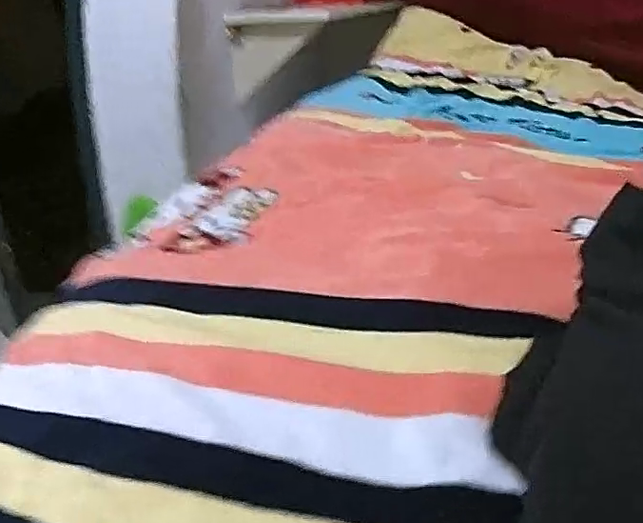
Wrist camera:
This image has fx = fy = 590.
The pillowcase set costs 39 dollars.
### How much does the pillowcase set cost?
The pillowcase set costs 39 dollars.

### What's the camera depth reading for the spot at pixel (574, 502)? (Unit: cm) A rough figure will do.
17 cm

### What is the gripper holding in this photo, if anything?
Nothing that can be seen

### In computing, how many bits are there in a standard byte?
There are eight bits in a standard byte.

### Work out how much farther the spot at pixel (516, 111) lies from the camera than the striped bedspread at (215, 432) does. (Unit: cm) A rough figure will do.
72 cm

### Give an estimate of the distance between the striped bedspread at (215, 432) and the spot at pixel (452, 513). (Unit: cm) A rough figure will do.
14 cm

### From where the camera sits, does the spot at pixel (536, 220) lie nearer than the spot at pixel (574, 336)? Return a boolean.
false

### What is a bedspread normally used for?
A bedspread is normally used to cover a bed.

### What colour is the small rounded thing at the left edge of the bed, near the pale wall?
It is bright green.

